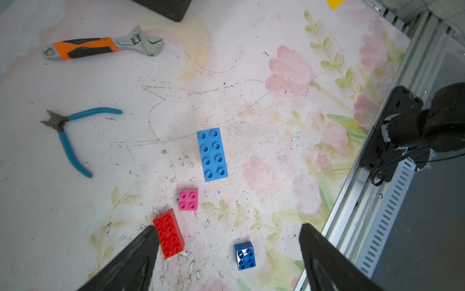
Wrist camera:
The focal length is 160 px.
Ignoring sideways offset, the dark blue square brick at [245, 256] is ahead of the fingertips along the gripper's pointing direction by 10.7 cm.
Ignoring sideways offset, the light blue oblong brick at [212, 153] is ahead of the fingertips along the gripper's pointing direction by 12.4 cm.
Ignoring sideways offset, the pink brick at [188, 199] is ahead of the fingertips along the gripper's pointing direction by 14.6 cm.
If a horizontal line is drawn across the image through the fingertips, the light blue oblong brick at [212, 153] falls above it.
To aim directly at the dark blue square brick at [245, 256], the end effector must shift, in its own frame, down.
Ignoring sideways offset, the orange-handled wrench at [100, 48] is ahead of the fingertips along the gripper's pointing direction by 26.5 cm.
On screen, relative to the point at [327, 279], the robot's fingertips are higher.
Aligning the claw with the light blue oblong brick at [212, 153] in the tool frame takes 2.2 cm left and 2.3 cm down.
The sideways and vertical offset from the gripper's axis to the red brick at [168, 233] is 10.1 cm left and 16.3 cm down.
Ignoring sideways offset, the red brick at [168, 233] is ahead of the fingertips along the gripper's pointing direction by 11.7 cm.
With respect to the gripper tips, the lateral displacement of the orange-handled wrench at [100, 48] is 22.7 cm left.
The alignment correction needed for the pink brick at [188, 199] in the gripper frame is 7.0 cm left and 12.1 cm down.
